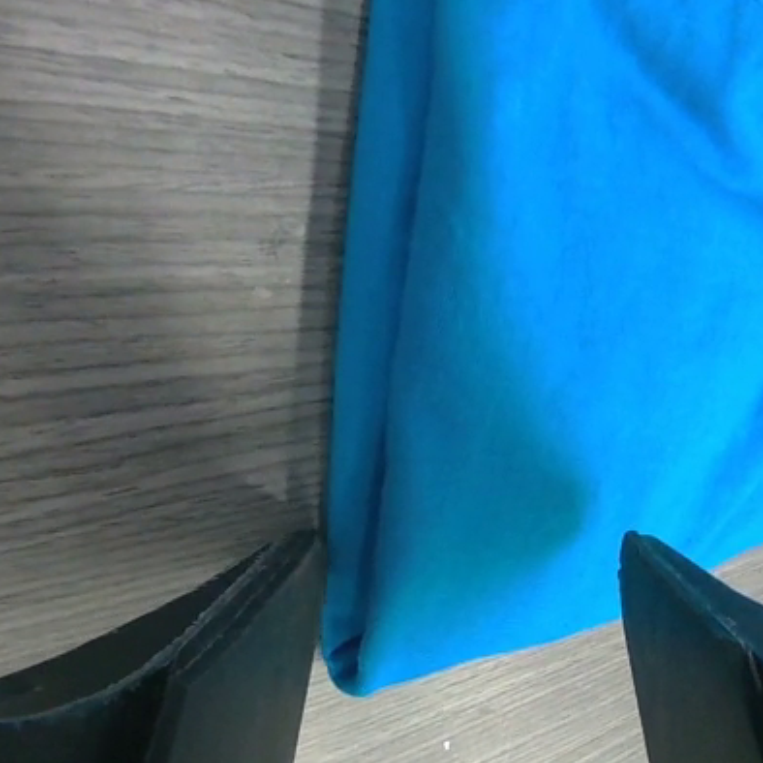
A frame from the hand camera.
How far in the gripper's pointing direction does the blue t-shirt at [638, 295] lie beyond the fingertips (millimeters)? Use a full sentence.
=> The forward offset of the blue t-shirt from the gripper's fingertips along the approach axis is 43 mm.
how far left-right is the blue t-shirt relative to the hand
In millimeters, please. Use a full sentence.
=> The side-to-side move that centers the gripper on the blue t-shirt is 35 mm right.
